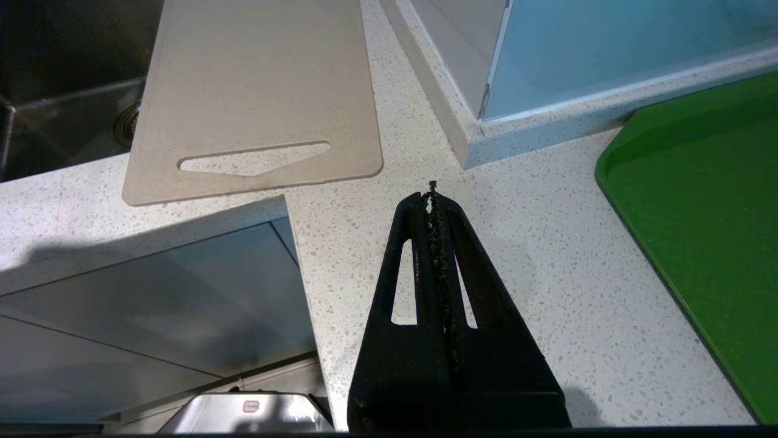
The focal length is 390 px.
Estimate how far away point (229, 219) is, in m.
0.360
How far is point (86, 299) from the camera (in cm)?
41.8
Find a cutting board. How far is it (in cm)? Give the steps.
Position in the image: (258, 83)
Endpoints: (142, 104), (369, 76)
Size in the image = √((369 − 142)² + (104 − 76)²) = 229 px
Actual size ≈ 23.7 cm
Depth = focal length × actual size ÷ size in the image = 390 × 23.7 ÷ 229 = 40.4 cm
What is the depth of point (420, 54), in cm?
38.7
